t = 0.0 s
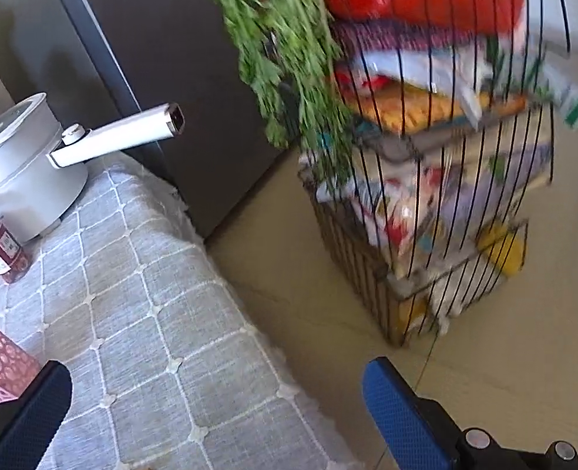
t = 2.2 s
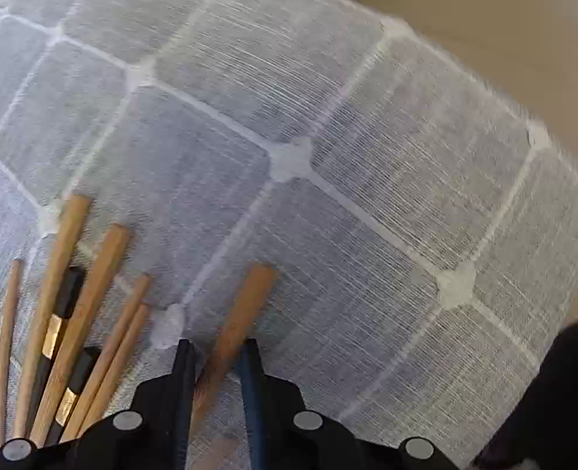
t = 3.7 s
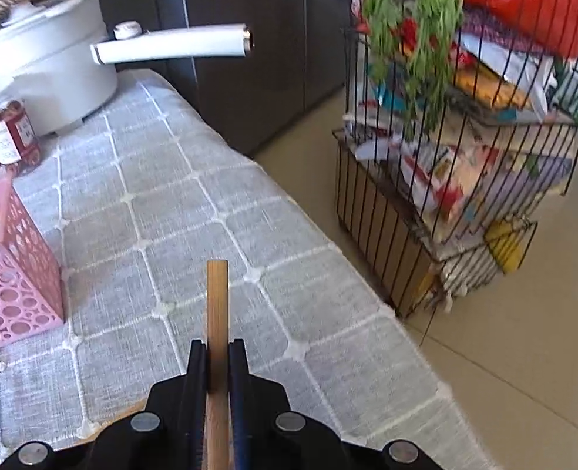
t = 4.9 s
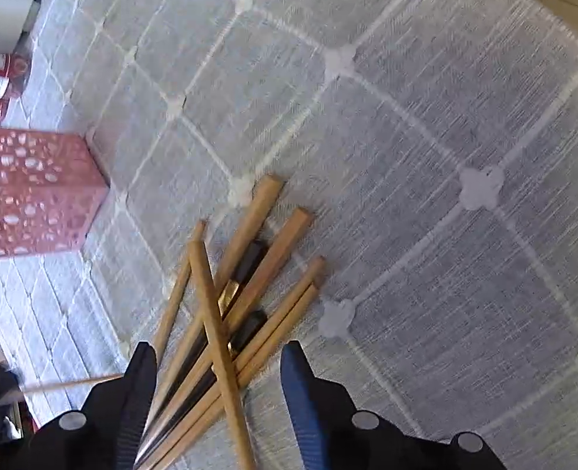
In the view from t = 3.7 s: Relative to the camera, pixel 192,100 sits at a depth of 25.0 inches.
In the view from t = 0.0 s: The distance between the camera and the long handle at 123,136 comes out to 17.1 inches.
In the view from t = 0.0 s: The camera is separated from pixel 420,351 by 22.9 inches.
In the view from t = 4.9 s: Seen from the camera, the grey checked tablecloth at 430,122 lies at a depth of 4.7 inches.
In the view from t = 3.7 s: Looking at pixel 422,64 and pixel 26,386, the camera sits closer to pixel 26,386.
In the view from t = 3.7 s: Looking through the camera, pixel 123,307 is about 9.7 inches away.
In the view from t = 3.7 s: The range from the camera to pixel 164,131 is 16.3 inches.
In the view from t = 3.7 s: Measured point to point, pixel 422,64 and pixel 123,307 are 13.0 inches apart.
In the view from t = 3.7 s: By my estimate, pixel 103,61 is 16.1 inches from the camera.
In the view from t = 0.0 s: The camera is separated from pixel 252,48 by 10.9 inches.
